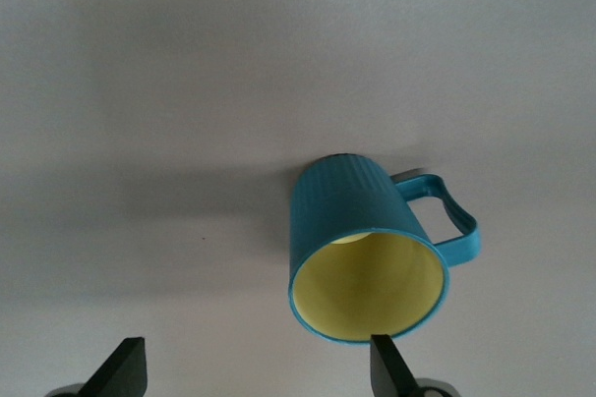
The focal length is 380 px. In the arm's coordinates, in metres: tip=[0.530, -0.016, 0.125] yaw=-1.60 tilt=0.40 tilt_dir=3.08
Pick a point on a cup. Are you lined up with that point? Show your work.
Cup: at (391, 287)
Where the gripper would land: (268, 196)
Gap right in the picture ≈ 0.078 m
Gap up in the picture ≈ -0.030 m
Picture right, in the arm's axes = (cos(yaw), sin(yaw)) = (cos(-1.60), sin(-1.60)) = (-0.029, -1.000)
Picture up, in the arm's axes = (-sin(yaw), cos(yaw)) = (1.000, -0.029)
Move = gap right · picture right + gap up · picture up = 0.078 · (-0.029, -1.000) + (-0.030) · (1.000, -0.029) = (-0.032, -0.077) m
Goal = tip + move = (0.530, -0.016) + (-0.032, -0.077) = (0.498, -0.093) m
Distance to move = √((-0.032)² + (-0.077)²) = 0.083 m
Lined up (within 0.02 m)? 0.083 ≥ 0.02, so no
